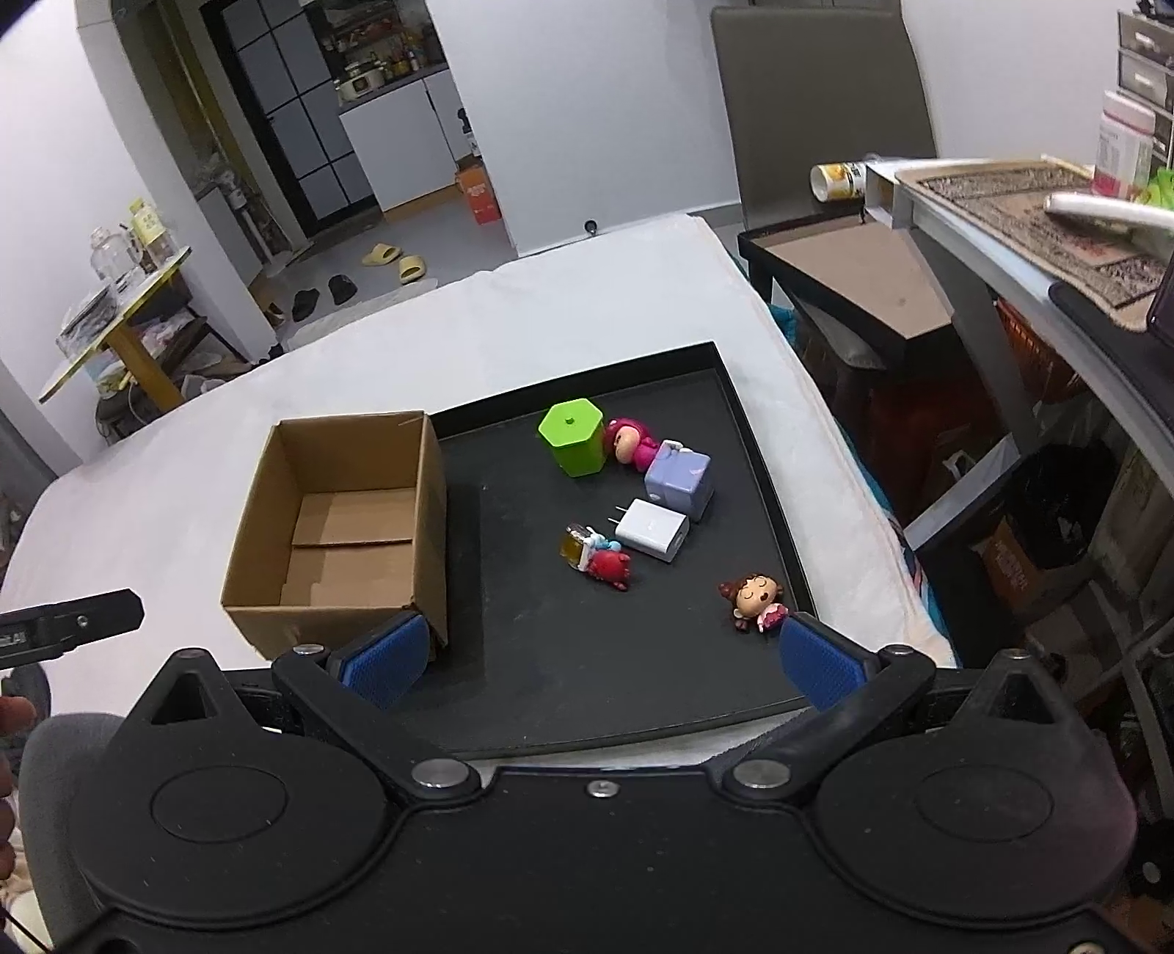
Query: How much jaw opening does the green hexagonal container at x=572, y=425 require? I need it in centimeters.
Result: approx. 4.4 centimeters
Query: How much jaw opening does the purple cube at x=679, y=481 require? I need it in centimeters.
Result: approx. 4.9 centimeters
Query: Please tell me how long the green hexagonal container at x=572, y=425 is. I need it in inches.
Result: approx. 2.4 inches
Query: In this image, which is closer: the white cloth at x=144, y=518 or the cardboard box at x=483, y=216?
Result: the white cloth
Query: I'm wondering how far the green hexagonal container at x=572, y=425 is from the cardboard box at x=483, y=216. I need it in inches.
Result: approx. 76.5 inches
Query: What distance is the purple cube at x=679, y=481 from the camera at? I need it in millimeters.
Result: approx. 384 millimeters
